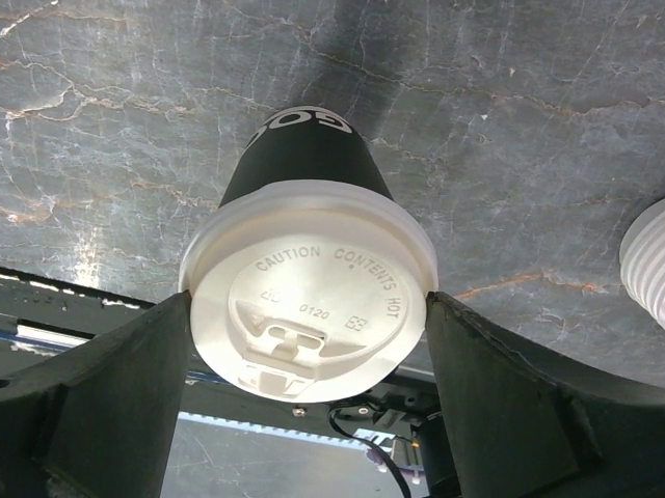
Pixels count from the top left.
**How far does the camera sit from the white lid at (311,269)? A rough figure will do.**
13 cm

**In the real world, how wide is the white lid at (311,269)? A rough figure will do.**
7 cm

